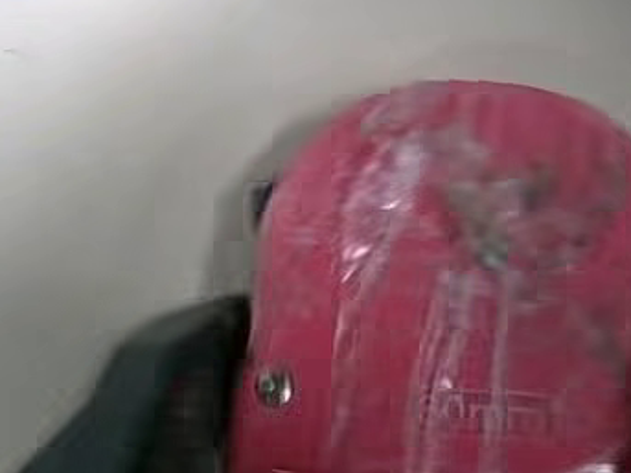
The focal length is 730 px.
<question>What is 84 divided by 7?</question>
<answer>84 divided by 7 is 12.</answer>
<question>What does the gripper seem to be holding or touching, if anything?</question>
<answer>Its dark finger seems to be touching a rounded red object that looks like a tape measure.</answer>
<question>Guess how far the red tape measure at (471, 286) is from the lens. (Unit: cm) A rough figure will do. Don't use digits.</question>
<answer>eight centimetres</answer>
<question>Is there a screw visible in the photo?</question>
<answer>Yes, there is.</answer>
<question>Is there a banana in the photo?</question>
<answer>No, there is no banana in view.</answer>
